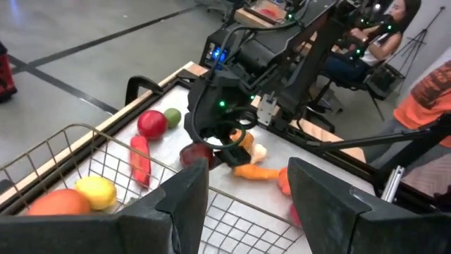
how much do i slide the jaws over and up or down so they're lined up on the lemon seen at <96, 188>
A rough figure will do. 9 in left; 7 in down.
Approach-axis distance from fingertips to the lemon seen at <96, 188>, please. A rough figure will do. 9 in.
